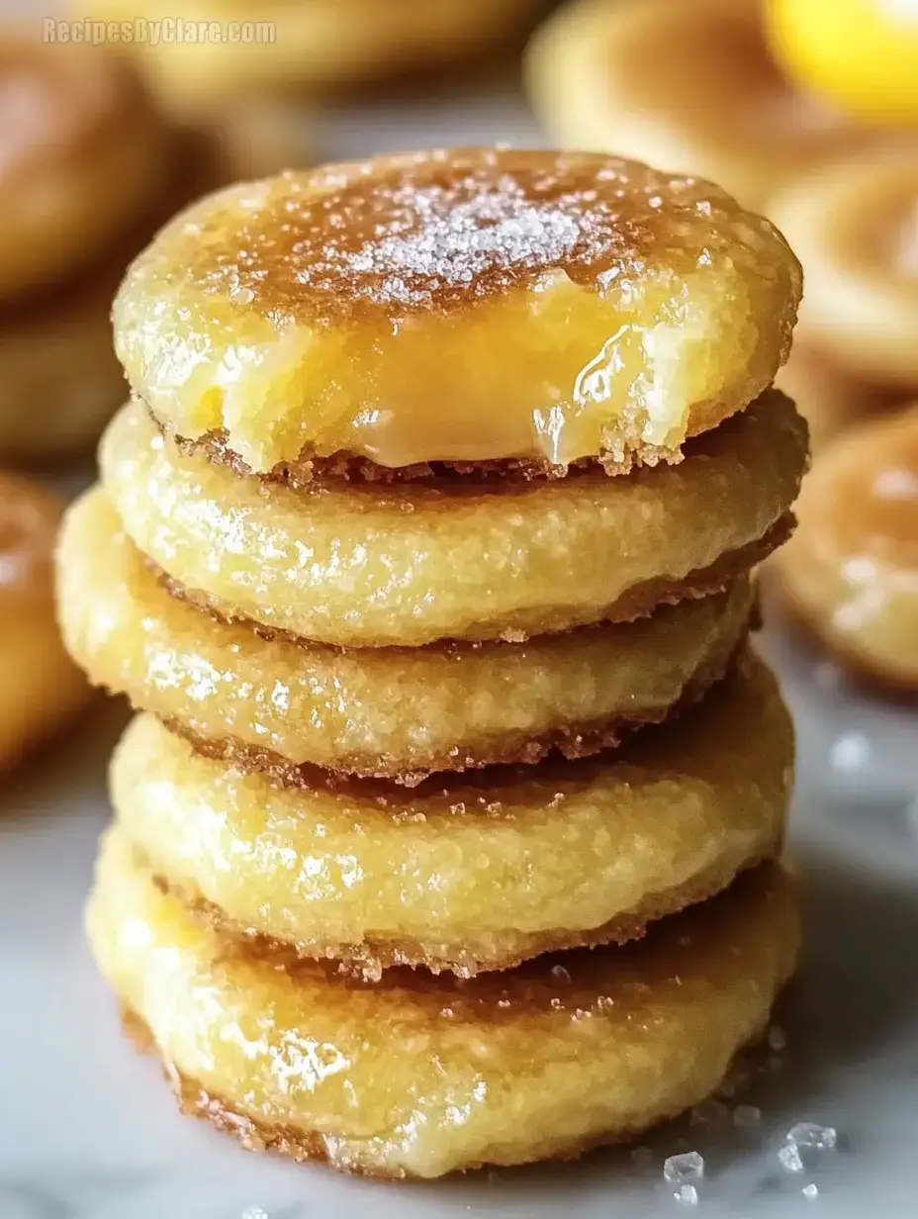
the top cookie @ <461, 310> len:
0.061 m
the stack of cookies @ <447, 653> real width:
0.064 m
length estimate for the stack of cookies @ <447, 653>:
0.093 m
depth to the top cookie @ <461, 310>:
0.224 m
